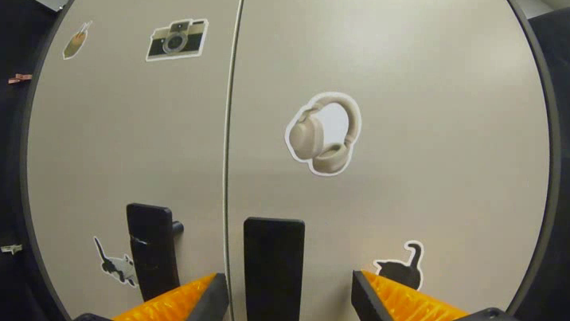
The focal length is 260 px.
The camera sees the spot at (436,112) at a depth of 143 millimetres.
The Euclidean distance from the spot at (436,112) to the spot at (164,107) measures 184 millimetres.
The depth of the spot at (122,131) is 164 millimetres.
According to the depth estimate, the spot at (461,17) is 137 millimetres from the camera.
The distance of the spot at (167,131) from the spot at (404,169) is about 157 millimetres.
